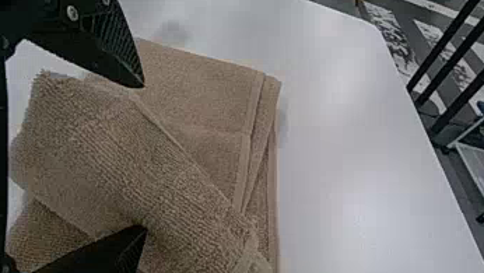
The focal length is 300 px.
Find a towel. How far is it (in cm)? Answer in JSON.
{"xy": [93, 135], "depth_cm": 16.5}
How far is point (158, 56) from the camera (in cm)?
32.6
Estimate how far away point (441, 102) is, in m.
2.425
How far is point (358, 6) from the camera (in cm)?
369.8
